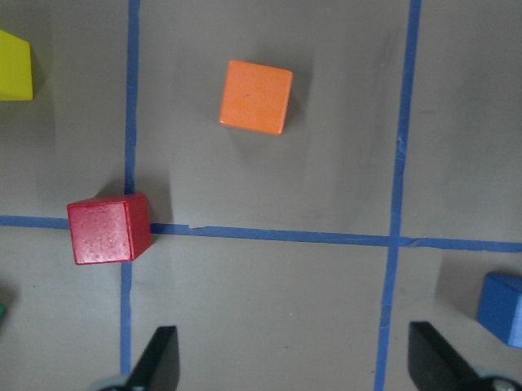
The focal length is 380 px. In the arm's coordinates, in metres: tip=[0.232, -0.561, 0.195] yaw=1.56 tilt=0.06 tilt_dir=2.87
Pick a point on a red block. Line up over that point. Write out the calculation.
Red block: pixel (109, 226)
Going straight down, the gripper lands at: (273, 246)
Offset right in the image: about -0.130 m
Offset up in the image: about 0.029 m
Image right, in the arm's axes = (cos(yaw), sin(yaw)) = (cos(1.56), sin(1.56)) = (0.011, 1.000)
Image up, in the arm's axes = (-sin(yaw), cos(yaw)) = (-1.000, 0.011)
Move = offset right * image right + offset up * image up = -0.130 * (0.011, 1.000) + 0.029 * (-1.000, 0.011) = (-0.030, -0.130) m
Target = tip + move = (0.232, -0.561) + (-0.030, -0.130) = (0.202, -0.691) m
Length of the move = sqrt((-0.030)^2 + (-0.130)^2) = 0.133 m
Lined up before moving (within 0.02 m)? 0.133 >= 0.02, so no
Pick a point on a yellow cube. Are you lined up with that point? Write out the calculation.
Yellow cube: pixel (15, 52)
Going straight down, the gripper lands at: (273, 246)
Offset right in the image: about -0.207 m
Offset up in the image: about 0.170 m
Image right, in the arm's axes = (cos(yaw), sin(yaw)) = (cos(1.56), sin(1.56)) = (0.011, 1.000)
Image up, in the arm's axes = (-sin(yaw), cos(yaw)) = (-1.000, 0.011)
Move = offset right * image right + offset up * image up = -0.207 * (0.011, 1.000) + 0.170 * (-1.000, 0.011) = (-0.172, -0.205) m
Target = tip + move = (0.232, -0.561) + (-0.172, -0.205) = (0.060, -0.766) m
Length of the move = sqrt((-0.172)^2 + (-0.205)^2) = 0.268 m
Lined up (within 0.02 m)? 0.268 >= 0.02, so no
